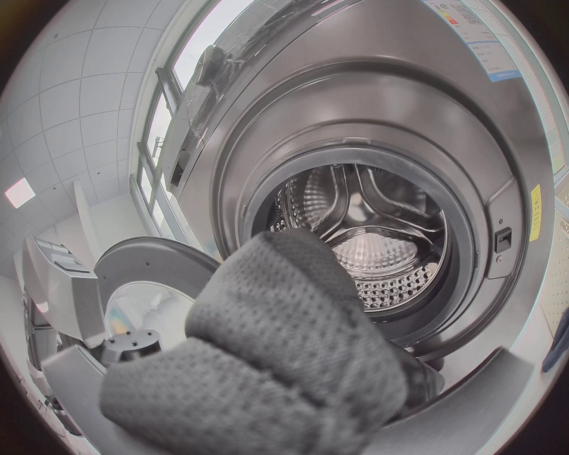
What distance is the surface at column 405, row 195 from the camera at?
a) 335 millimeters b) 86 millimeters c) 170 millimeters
a

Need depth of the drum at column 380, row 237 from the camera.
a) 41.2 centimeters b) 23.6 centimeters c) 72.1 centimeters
a

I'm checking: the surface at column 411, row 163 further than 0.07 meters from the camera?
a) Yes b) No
a

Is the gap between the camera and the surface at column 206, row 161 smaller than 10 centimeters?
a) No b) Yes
a

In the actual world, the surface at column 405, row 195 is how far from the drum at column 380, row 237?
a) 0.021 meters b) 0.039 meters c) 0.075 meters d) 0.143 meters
d

